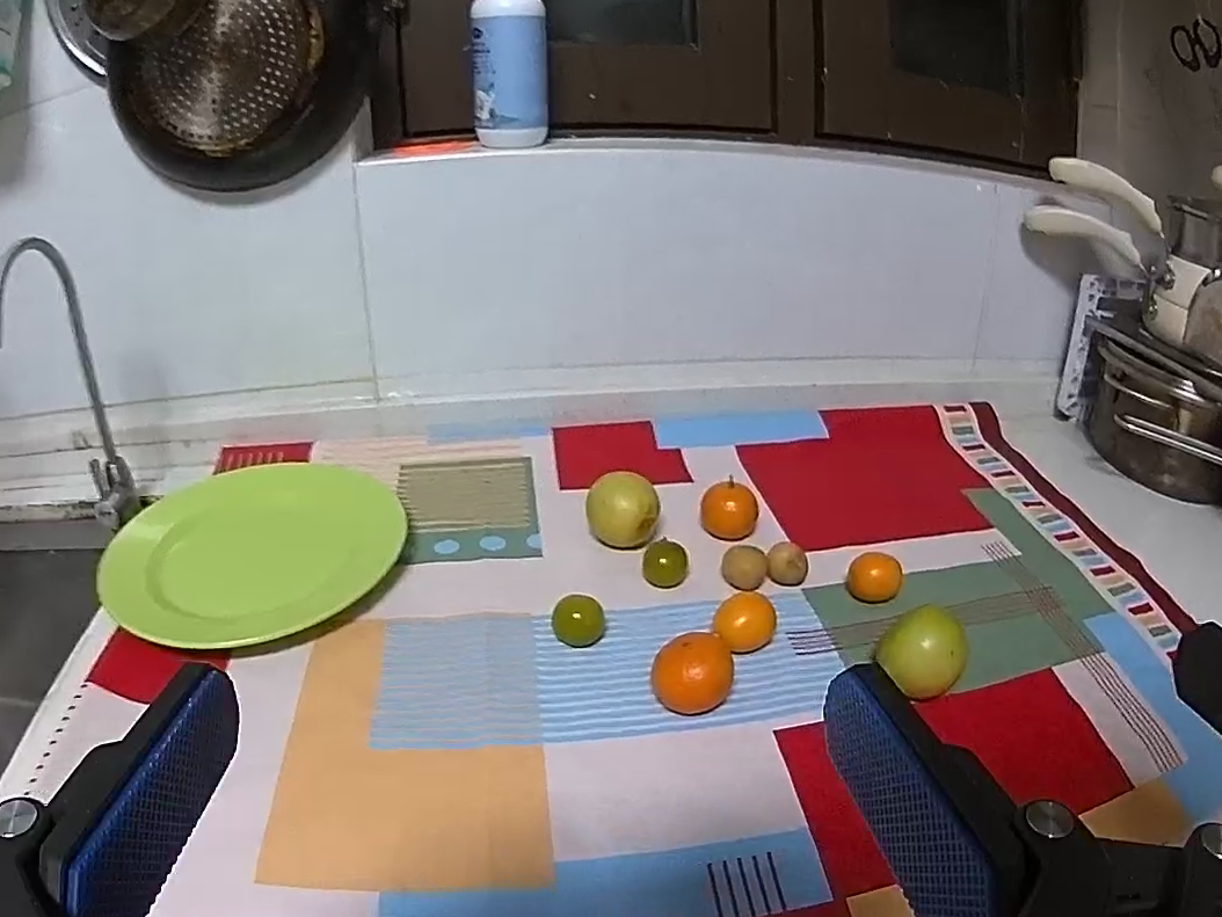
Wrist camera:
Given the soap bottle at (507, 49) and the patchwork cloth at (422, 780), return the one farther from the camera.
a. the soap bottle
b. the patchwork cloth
a
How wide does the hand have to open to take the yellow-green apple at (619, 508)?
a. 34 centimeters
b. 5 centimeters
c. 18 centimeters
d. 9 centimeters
b
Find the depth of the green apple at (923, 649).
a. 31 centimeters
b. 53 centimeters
a
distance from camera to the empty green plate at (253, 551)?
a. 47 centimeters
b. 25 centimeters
a
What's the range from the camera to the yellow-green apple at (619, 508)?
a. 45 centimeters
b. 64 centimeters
a
